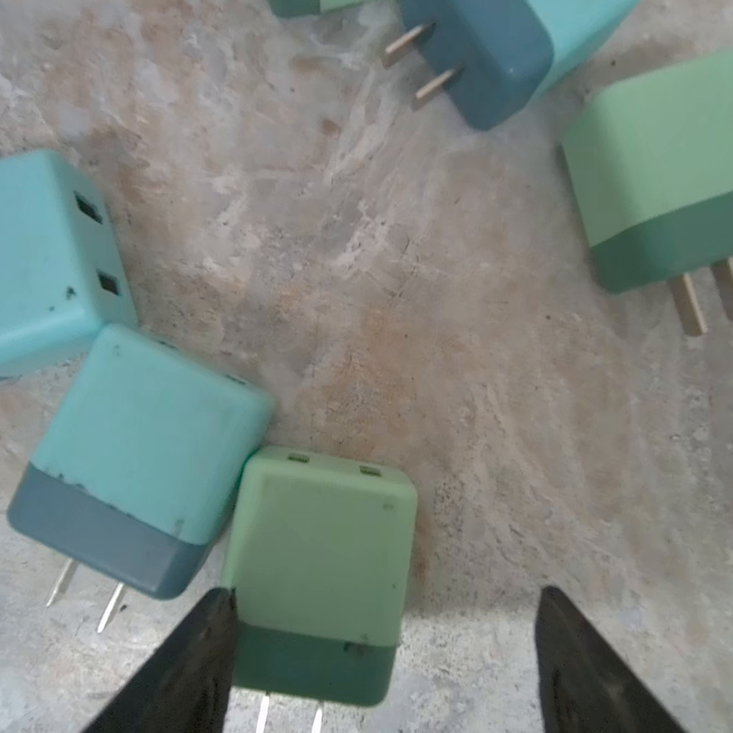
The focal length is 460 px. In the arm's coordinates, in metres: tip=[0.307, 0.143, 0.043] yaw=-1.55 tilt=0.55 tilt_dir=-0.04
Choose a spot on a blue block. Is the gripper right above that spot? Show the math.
Blue block: at (128, 486)
Going straight down, the gripper lands at: (367, 600)
Gap right in the image ≈ -0.051 m
Gap up in the image ≈ 0.024 m
Image right, in the arm's axes = (cos(yaw), sin(yaw)) = (cos(-1.55), sin(-1.55)) = (0.021, -1.000)
Image up, in the arm's axes = (-sin(yaw), cos(yaw)) = (1.000, 0.021)
Move = gap right * image right + gap up * image up = -0.051 * (0.021, -1.000) + 0.024 * (1.000, 0.021) = (0.023, 0.052) m
Goal = tip + move = (0.307, 0.143) + (0.023, 0.052) = (0.330, 0.195) m
Distance to move = sqrt(0.023^2 + 0.052^2) = 0.057 m
Lined up (within 0.02 m)? 0.057 >= 0.02, so no
